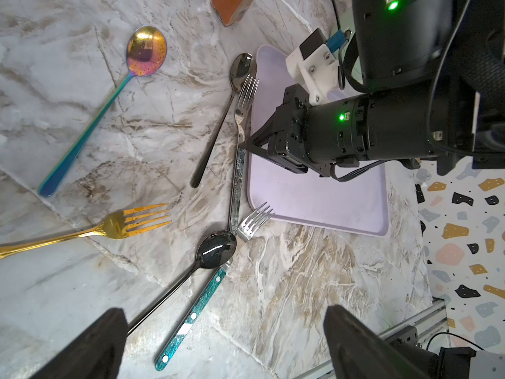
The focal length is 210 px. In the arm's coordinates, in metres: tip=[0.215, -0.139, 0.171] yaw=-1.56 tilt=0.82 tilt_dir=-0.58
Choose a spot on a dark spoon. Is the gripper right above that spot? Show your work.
Dark spoon: at (219, 128)
Where the gripper would land: (150, 271)
Gap right in the picture ≈ 0.079 m
Gap up in the picture ≈ 0.173 m
Picture right, in the arm's axes = (cos(yaw), sin(yaw)) = (cos(-1.56), sin(-1.56)) = (0.011, -1.000)
Picture up, in the arm's axes = (-sin(yaw), cos(yaw)) = (1.000, 0.011)
Move = gap right × picture right + gap up × picture up = 0.079 × (0.011, -1.000) + 0.173 × (1.000, 0.011) = (0.174, -0.077) m
Target = tip + move = (0.215, -0.139) + (0.174, -0.077) = (0.389, -0.216) m
Distance to move = √(0.174² + (-0.077)²) = 0.190 m
Lined up (within 0.02 m)? 0.190 ≥ 0.02, so no
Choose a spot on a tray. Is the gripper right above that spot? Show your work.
Tray: at (320, 203)
Where the gripper would land: (150, 271)
Gap right in the picture ≈ 0.287 m
Gap up in the picture ≈ 0.092 m
Picture right, in the arm's axes = (cos(yaw), sin(yaw)) = (cos(-1.56), sin(-1.56)) = (0.011, -1.000)
Picture up, in the arm's axes = (-sin(yaw), cos(yaw)) = (1.000, 0.011)
Move = gap right × picture right + gap up × picture up = 0.287 × (0.011, -1.000) + 0.092 × (1.000, 0.011) = (0.095, -0.286) m
Target = tip + move = (0.215, -0.139) + (0.095, -0.286) = (0.310, -0.425) m
Distance to move = √(0.095² + (-0.286)²) = 0.301 m
Lined up (within 0.02 m)? 0.301 ≥ 0.02, so no
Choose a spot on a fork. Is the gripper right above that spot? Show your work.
Fork: at (237, 177)
Where the gripper would land: (150, 271)
Gap right in the picture ≈ 0.107 m
Gap up in the picture ≈ 0.112 m
Picture right, in the arm's axes = (cos(yaw), sin(yaw)) = (cos(-1.56), sin(-1.56)) = (0.011, -1.000)
Picture up, in the arm's axes = (-sin(yaw), cos(yaw)) = (1.000, 0.011)
Move = gap right × picture right + gap up × picture up = 0.107 × (0.011, -1.000) + 0.112 × (1.000, 0.011) = (0.113, -0.106) m
Target = tip + move = (0.215, -0.139) + (0.113, -0.106) = (0.328, -0.245) m
Distance to move = √(0.113² + (-0.106)²) = 0.155 m
Lined up (within 0.02 m)? 0.155 ≥ 0.02, so no
